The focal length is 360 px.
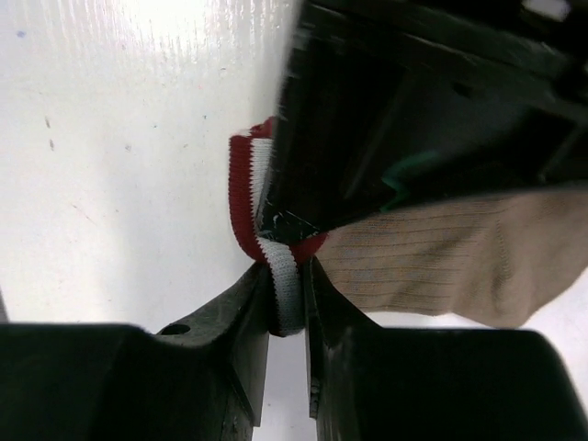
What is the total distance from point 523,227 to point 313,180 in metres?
0.106

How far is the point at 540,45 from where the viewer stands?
63 millimetres

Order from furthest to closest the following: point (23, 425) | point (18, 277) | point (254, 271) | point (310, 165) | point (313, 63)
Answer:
point (18, 277) → point (254, 271) → point (310, 165) → point (313, 63) → point (23, 425)

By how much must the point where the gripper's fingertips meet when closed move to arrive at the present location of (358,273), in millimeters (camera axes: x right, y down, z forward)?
(30, 5, 6)

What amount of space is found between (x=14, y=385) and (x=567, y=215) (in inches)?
7.31

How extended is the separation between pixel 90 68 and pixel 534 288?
20.3cm

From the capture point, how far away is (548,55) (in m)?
0.064

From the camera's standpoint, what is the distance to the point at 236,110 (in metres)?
0.133

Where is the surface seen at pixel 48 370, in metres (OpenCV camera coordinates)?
(-0.022, 0.013, 0.032)

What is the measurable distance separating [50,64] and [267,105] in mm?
76

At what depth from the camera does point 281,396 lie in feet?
0.578

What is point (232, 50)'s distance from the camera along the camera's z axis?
0.127 meters

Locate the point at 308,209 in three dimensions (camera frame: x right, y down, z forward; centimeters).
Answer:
(0.2, -0.3, 11.3)

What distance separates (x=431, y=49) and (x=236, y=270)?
0.115 m

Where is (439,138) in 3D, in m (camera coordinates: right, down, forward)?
(0.034, -0.020, 0.088)

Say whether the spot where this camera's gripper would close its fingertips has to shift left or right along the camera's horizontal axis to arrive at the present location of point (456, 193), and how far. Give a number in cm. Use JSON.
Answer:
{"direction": "right", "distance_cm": 4.6}

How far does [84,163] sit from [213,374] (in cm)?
11.4

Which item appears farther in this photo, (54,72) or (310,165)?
(54,72)

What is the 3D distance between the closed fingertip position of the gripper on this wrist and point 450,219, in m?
0.070

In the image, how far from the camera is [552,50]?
0.063 metres

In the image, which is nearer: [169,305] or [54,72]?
[54,72]

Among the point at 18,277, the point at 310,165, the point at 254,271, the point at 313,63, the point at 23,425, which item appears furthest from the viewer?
the point at 18,277

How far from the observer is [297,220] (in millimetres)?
117

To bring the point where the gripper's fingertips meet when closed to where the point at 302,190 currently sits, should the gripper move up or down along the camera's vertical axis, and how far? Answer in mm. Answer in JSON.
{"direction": "up", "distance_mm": 27}

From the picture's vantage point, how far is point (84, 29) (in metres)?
0.122

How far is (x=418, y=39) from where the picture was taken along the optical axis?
0.215 feet

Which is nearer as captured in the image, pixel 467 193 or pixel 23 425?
pixel 23 425
